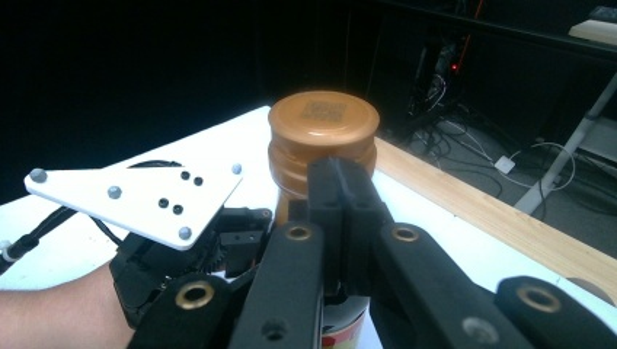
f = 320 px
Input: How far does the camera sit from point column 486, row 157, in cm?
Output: Point column 486, row 157 sits about 165 centimetres away.
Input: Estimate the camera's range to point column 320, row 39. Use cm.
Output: Point column 320, row 39 sits about 126 centimetres away.
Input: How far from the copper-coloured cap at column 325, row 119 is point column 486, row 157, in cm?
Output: It comes to 182 centimetres.
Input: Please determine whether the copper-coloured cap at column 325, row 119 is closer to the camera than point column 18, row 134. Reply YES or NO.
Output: YES
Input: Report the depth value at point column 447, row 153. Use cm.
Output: Somewhere near 168 centimetres.
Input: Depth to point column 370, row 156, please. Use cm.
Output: Its depth is about 10 centimetres.
